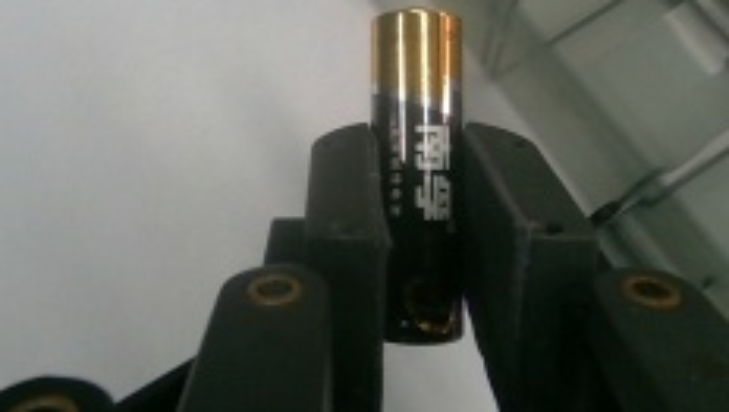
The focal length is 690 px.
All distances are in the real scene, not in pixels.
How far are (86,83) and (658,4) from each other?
15.7cm

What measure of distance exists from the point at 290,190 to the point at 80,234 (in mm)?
56

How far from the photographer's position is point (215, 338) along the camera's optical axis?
2.48 inches

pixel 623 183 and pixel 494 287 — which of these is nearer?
pixel 494 287

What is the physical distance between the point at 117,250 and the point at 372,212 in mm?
118

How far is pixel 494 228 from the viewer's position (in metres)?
0.079

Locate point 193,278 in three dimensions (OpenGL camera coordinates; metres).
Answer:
(-0.043, -0.018, -0.171)

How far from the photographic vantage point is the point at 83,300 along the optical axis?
17.1cm

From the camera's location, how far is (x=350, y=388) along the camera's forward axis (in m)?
0.072

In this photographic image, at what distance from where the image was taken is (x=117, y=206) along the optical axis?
17.7 cm

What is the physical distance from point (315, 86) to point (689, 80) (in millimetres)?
97

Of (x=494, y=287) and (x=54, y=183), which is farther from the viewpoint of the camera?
(x=54, y=183)

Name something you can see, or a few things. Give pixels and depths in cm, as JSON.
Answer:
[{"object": "black battery", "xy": [416, 155], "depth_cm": 8.9}, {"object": "box", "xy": [692, 61], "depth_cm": 17.5}]

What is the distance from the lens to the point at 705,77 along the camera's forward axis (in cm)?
17.4

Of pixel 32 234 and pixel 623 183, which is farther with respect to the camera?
pixel 32 234

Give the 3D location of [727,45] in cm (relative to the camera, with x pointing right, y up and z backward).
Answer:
(9.4, 4.2, -17.6)

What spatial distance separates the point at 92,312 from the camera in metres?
0.171

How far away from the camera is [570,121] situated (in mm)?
142
